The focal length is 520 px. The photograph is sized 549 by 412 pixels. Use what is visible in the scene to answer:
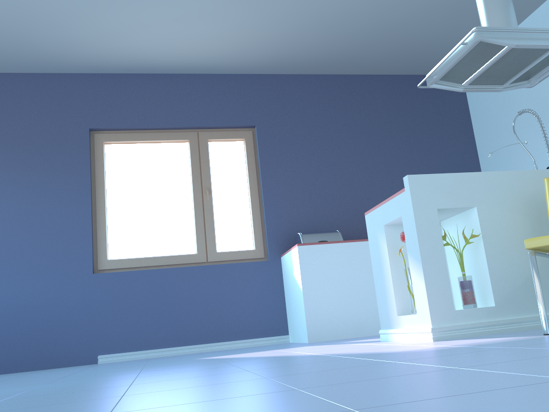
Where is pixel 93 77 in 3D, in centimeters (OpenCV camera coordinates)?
(-161, -114, 468)

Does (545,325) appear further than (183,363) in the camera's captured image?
No

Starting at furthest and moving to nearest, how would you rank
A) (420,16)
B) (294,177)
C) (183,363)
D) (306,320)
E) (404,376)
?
(294,177), (420,16), (306,320), (183,363), (404,376)

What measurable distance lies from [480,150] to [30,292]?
4323 mm

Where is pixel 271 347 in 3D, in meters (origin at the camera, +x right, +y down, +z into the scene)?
(-0.02, 1.04, 3.84)

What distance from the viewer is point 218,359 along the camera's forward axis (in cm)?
280

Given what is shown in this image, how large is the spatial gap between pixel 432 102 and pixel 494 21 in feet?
6.87

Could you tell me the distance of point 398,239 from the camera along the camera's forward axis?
9.45 ft

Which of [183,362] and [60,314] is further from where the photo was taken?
[60,314]

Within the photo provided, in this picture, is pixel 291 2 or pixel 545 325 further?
pixel 291 2

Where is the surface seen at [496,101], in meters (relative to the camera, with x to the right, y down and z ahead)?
(2.10, -0.99, 4.97)

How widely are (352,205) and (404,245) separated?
2.01 meters

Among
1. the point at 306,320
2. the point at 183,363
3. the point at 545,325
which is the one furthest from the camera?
the point at 306,320

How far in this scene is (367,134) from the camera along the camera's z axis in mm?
5094

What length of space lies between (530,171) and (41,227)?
3.61 meters

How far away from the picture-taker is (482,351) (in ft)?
5.27

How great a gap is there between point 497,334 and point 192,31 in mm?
3153

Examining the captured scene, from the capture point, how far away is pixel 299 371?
1567 mm

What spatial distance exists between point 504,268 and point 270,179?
101 inches

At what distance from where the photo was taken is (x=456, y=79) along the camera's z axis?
341 centimetres

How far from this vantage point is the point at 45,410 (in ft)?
4.03

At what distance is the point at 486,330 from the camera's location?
2.46 meters

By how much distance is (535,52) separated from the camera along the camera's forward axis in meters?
3.12
